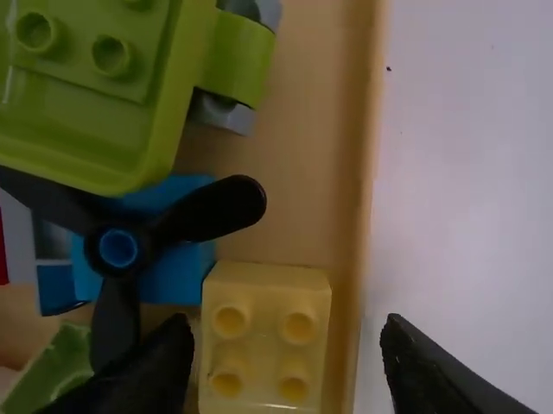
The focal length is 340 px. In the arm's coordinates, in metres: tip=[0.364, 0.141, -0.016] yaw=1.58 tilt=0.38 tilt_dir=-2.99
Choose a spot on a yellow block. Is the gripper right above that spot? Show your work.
Yellow block: at (265, 337)
Going straight down, the gripper lands at: (285, 332)
Error right in the image ≈ -0.004 m
Error up in the image ≈ 0.004 m
Image right, in the arm's axes = (cos(yaw), sin(yaw)) = (cos(1.58), sin(1.58)) = (-0.009, 1.000)
Image up, in the arm's axes = (-sin(yaw), cos(yaw)) = (-1.000, -0.009)
Move = error right × image right + error up × image up = -0.004 × (-0.009, 1.000) + 0.004 × (-1.000, -0.009) = (-0.004, -0.004) m
Goal = tip + move = (0.364, 0.141) + (-0.004, -0.004) = (0.360, 0.137) m
Distance to move = √((-0.004)² + (-0.004)²) = 0.006 m
Lined up (within 0.02 m)? 0.006 < 0.02, so yes
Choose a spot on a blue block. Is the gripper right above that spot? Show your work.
Blue block: at (177, 274)
Going straight down, the gripper lands at: (285, 332)
Error right in the image ≈ -0.026 m
Error up in the image ≈ 0.019 m
Image right, in the arm's axes = (cos(yaw), sin(yaw)) = (cos(1.58), sin(1.58)) = (-0.009, 1.000)
Image up, in the arm's axes = (-sin(yaw), cos(yaw)) = (-1.000, -0.009)
Move = error right × image right + error up × image up = -0.026 × (-0.009, 1.000) + 0.019 × (-1.000, -0.009) = (-0.019, -0.026) m
Goal = tip + move = (0.364, 0.141) + (-0.019, -0.026) = (0.345, 0.115) m
Distance to move = √((-0.019)² + (-0.026)²) = 0.032 m
Lined up (within 0.02 m)? 0.032 ≥ 0.02, so no
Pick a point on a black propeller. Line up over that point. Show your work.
Black propeller: at (208, 210)
Going straight down, the gripper lands at: (285, 332)
Error right in the image ≈ -0.017 m
Error up in the image ≈ 0.036 m
Image right, in the arm's axes = (cos(yaw), sin(yaw)) = (cos(1.58), sin(1.58)) = (-0.009, 1.000)
Image up, in the arm's axes = (-sin(yaw), cos(yaw)) = (-1.000, -0.009)
Move = error right × image right + error up × image up = -0.017 × (-0.009, 1.000) + 0.036 × (-1.000, -0.009) = (-0.036, -0.017) m
Goal = tip + move = (0.364, 0.141) + (-0.036, -0.017) = (0.328, 0.124) m
Distance to move = √((-0.036)² + (-0.017)²) = 0.040 m
Lined up before moving (within 0.02 m)? 0.040 ≥ 0.02, so no
